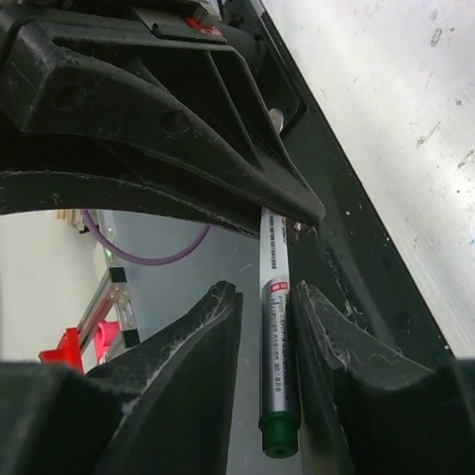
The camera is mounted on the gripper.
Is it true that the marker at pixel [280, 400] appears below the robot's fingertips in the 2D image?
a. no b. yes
b. yes
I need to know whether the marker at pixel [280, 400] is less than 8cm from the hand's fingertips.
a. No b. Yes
b. Yes
